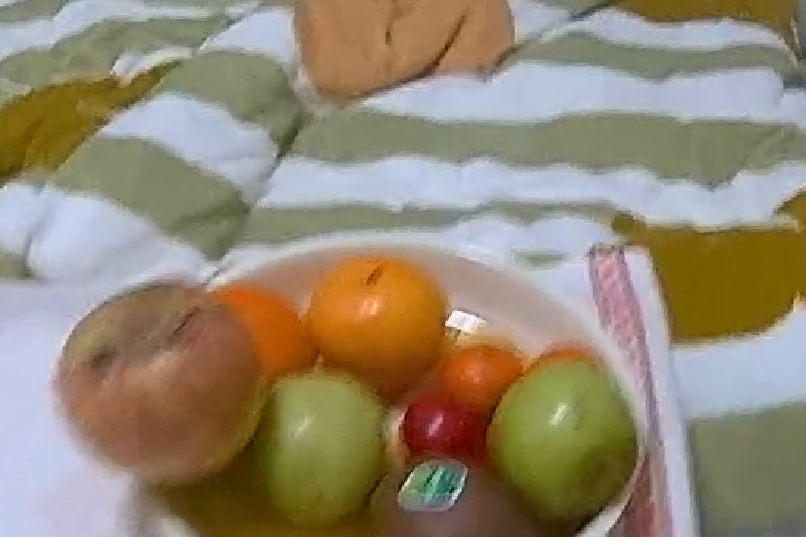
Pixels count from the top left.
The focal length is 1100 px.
### Which way, left or right in the camera view, would the sticker at pixel column 433, row 483 need to slide to close the horizontal gap with the big reddish apple at pixel column 163, row 382?
left

### To keep the big reddish apple at pixel column 163, row 382 from colliding with the sticker at pixel column 433, row 483, which sideways direction in the image should it not be moved, left or right?
right

### In a y-up frame laid over the photo, is the y component of the offset vector from the sticker at pixel column 433, row 483 toward the big reddish apple at pixel column 163, row 382 positive or negative?
positive

